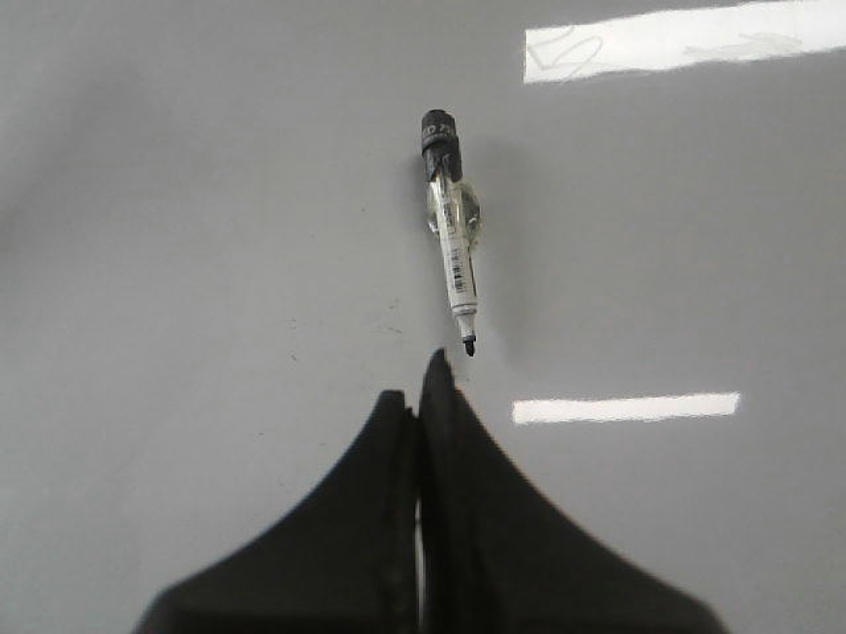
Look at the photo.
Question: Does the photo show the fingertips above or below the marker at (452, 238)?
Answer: below

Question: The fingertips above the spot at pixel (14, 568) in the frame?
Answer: yes

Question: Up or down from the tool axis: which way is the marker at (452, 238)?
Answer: down

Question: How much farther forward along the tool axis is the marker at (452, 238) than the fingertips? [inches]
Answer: 9.3 inches

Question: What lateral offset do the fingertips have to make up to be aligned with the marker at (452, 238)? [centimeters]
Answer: right 1.9 centimeters

